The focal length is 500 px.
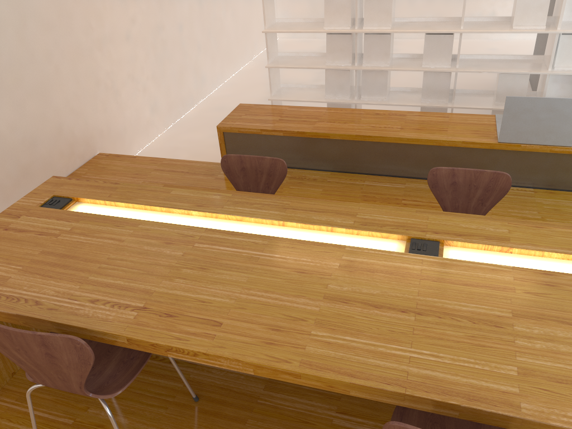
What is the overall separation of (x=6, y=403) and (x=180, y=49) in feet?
15.3

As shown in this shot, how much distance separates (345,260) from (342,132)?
238 centimetres

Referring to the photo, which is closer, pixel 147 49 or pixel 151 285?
pixel 151 285

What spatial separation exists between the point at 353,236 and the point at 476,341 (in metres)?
0.56

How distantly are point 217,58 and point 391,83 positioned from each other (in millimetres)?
2345

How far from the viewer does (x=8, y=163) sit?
3.63 meters

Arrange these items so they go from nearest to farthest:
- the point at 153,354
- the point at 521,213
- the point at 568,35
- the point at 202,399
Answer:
1. the point at 202,399
2. the point at 153,354
3. the point at 521,213
4. the point at 568,35

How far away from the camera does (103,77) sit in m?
4.53

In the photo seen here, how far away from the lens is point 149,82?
5.25 m

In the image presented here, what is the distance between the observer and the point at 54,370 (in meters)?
1.34

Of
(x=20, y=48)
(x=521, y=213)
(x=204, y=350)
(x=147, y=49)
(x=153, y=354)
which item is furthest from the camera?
(x=147, y=49)

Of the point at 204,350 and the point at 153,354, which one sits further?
the point at 153,354

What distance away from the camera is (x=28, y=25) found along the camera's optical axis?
3682mm

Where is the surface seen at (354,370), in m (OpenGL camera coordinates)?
(0.16, -0.37, -1.18)

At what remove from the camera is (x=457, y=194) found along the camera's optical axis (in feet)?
8.17

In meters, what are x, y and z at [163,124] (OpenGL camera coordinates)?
(-1.38, 1.02, -5.58)

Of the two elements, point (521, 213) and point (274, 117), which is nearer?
point (521, 213)

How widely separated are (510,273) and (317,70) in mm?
6151

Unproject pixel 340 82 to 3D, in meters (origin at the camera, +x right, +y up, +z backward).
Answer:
(0.53, 1.28, -4.80)

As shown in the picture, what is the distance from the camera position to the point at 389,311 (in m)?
1.33

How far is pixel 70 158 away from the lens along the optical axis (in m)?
4.24

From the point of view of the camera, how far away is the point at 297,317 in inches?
52.8

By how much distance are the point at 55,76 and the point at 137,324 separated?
3.31 metres
